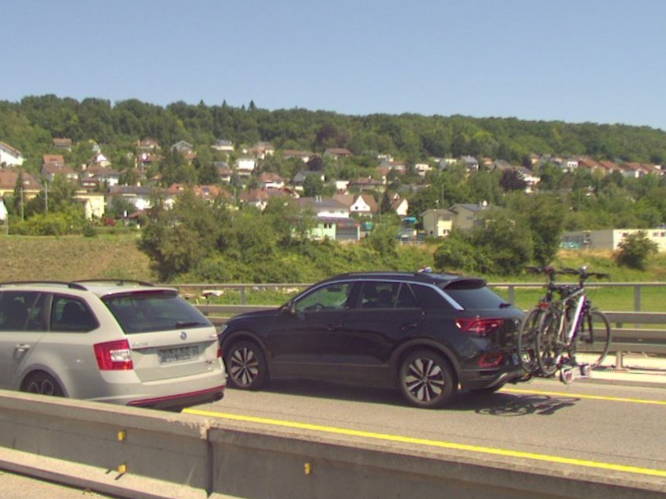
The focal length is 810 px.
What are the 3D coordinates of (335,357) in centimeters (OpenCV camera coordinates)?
(0, 128, 993)

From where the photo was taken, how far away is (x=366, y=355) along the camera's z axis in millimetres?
9700

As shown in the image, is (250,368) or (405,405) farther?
(405,405)

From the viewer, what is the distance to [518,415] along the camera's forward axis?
29.2ft

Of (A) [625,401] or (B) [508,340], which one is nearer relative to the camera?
(B) [508,340]

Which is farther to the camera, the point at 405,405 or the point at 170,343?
the point at 405,405

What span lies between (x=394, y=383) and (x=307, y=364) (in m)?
1.17

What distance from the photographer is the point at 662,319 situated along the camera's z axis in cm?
946

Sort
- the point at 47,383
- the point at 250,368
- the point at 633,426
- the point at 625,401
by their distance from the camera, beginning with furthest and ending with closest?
the point at 625,401 > the point at 633,426 > the point at 250,368 > the point at 47,383

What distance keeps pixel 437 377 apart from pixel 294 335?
6.42 ft

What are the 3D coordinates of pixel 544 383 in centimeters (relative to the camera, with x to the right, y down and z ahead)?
(214, 135, 876)

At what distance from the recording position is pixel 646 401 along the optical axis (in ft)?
33.2

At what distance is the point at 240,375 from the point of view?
7.29 metres

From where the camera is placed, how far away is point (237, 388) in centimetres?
717

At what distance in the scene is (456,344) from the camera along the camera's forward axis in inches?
358

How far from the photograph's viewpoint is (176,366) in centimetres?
671

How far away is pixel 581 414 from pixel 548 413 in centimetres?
37

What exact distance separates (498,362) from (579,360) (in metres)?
1.02

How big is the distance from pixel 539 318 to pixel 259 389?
318cm

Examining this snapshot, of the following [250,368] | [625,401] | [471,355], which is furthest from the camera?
[625,401]

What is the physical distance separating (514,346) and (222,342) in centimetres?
329

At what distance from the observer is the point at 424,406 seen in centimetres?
938

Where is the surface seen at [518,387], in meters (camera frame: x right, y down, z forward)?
(1.93, 1.44, 9.00)
